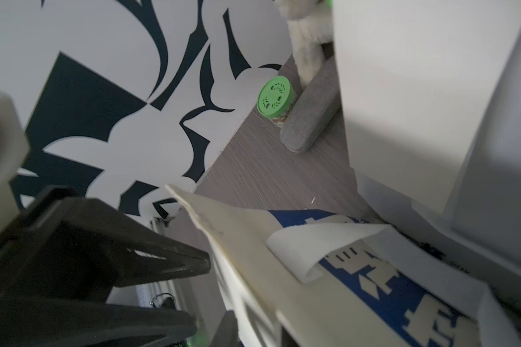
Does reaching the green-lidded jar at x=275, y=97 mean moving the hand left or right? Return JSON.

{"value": "right"}

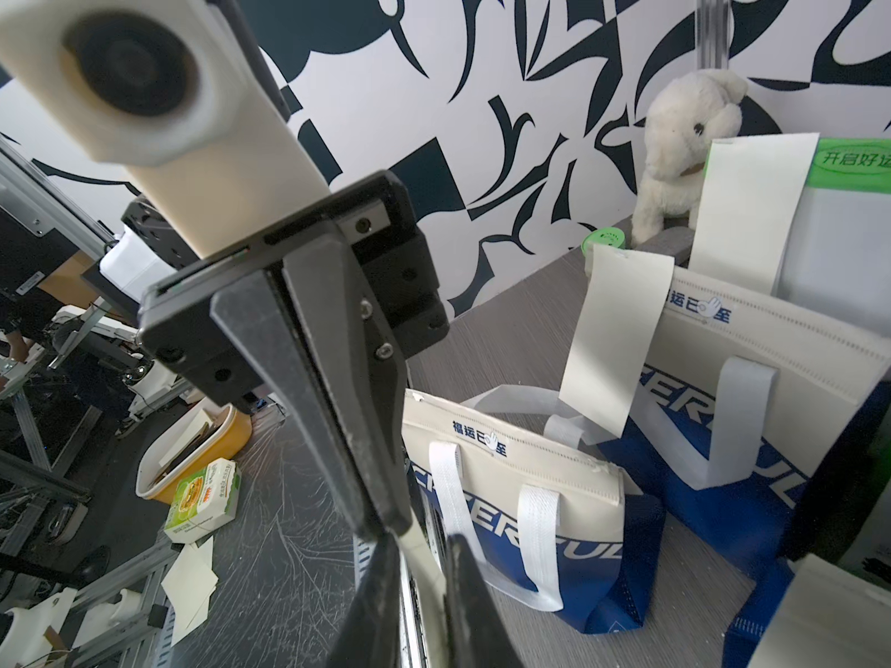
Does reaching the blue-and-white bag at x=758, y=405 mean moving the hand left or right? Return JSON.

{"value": "right"}

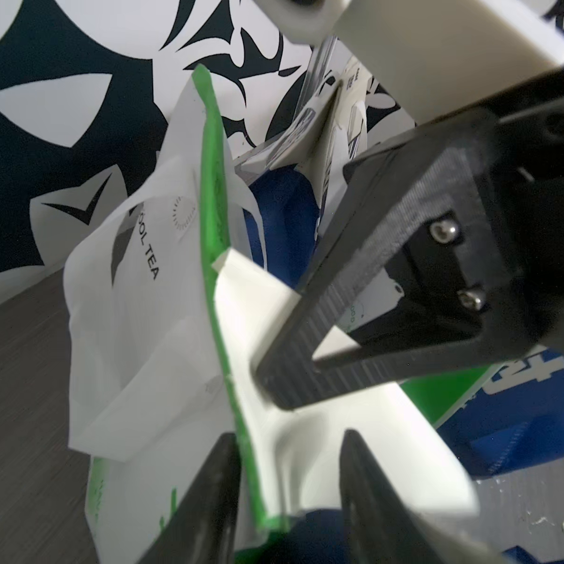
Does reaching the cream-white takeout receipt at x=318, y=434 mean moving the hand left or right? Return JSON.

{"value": "right"}

